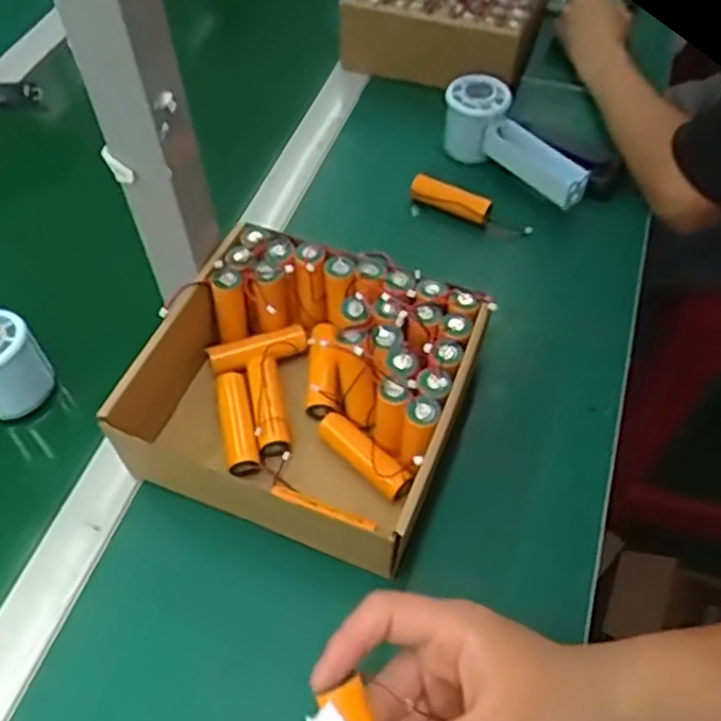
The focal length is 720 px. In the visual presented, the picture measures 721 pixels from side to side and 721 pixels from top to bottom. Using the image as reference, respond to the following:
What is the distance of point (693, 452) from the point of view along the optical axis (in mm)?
1346

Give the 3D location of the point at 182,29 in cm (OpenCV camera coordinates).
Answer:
(-30.5, -56.6, 123.8)

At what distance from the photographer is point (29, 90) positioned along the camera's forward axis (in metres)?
0.746

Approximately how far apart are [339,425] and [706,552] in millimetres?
902

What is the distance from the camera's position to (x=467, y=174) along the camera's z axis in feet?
2.320

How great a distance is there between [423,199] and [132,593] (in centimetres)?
39.1

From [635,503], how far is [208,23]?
1.008 metres

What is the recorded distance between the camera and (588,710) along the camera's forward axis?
352mm

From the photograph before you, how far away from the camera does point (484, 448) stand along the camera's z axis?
58.6cm

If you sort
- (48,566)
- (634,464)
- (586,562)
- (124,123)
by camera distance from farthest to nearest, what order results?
(634,464) > (586,562) > (48,566) > (124,123)

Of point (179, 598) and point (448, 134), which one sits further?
point (448, 134)

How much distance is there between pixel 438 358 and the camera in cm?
45.6

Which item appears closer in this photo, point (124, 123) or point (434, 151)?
point (124, 123)

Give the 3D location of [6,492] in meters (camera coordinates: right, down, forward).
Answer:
(-0.450, 0.168, 0.920)

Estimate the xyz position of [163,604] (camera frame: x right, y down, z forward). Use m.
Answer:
(-0.128, 0.158, 0.468)

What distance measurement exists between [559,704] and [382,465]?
177 millimetres

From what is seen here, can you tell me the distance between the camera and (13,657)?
0.436m

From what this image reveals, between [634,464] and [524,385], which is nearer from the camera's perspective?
[524,385]

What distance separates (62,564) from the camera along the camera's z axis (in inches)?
18.10

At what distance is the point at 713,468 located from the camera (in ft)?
4.493

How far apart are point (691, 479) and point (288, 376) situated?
1.113 m

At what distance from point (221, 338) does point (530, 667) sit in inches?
11.94

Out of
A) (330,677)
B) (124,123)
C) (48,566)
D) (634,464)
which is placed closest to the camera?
(330,677)
